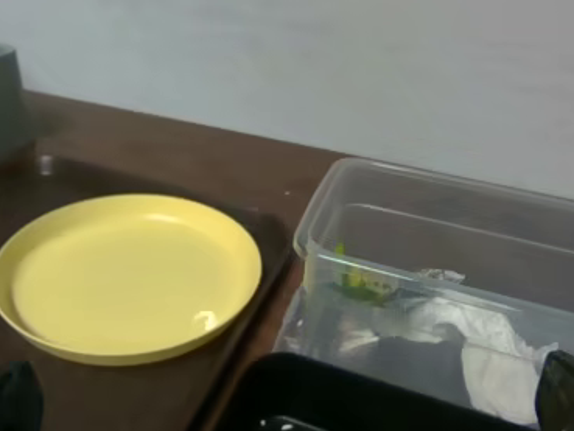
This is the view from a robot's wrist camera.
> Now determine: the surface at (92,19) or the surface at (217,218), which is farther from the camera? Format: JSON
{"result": "surface at (92,19)"}
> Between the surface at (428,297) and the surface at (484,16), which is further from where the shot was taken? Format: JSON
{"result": "surface at (484,16)"}
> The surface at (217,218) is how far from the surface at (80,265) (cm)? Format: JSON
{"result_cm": 11.1}
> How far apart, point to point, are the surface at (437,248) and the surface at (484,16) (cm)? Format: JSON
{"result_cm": 28.5}
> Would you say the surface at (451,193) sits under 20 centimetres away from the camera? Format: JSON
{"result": false}
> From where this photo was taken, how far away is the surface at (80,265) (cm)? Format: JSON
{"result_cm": 37.5}
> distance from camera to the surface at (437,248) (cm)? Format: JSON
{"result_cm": 36.1}
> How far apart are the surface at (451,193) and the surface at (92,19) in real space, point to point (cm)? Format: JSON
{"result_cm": 51.0}
